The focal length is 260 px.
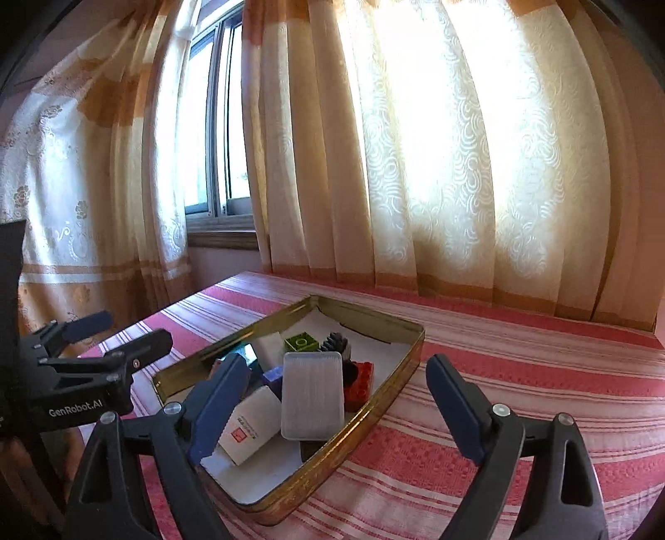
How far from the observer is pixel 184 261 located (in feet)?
2.897

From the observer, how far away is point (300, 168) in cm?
51.1

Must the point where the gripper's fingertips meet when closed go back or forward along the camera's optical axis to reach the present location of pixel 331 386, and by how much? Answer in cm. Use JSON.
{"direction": "forward", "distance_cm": 7.1}

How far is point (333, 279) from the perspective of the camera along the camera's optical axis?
60.7 centimetres

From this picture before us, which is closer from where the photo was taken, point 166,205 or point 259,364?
point 259,364

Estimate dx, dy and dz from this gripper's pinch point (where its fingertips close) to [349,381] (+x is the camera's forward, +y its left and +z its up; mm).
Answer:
(121, -14, -61)

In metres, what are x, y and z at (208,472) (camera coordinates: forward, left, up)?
(0.165, 0.117, -0.171)

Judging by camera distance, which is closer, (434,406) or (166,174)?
(434,406)

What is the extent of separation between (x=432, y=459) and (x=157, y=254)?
1.029m

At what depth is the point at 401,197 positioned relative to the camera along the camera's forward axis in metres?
0.447

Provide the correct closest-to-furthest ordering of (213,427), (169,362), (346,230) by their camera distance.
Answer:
(213,427)
(169,362)
(346,230)

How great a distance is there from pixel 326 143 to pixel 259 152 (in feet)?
0.703

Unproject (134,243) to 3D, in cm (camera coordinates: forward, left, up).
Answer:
(88.6, 91.6, 19.7)

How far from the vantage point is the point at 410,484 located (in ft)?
0.531

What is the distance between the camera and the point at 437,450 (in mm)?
191

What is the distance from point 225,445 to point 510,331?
17.46 inches

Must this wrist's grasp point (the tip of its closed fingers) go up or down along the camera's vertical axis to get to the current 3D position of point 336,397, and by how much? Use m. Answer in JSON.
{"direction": "down", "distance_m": 0.055}

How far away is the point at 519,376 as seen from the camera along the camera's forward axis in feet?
0.862

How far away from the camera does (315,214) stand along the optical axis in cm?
54.9

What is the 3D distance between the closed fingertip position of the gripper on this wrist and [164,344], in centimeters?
11.6

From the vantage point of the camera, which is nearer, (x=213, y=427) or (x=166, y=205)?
(x=213, y=427)

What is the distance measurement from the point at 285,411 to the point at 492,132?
20.45 inches

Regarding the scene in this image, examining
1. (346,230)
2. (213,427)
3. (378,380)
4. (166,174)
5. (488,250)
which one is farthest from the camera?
(166,174)

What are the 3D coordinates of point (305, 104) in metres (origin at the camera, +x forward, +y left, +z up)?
(0.445, 0.064, 0.392)

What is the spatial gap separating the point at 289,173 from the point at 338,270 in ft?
0.819

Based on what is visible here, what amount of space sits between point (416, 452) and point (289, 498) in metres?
0.123

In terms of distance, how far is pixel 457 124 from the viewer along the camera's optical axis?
34.0 cm
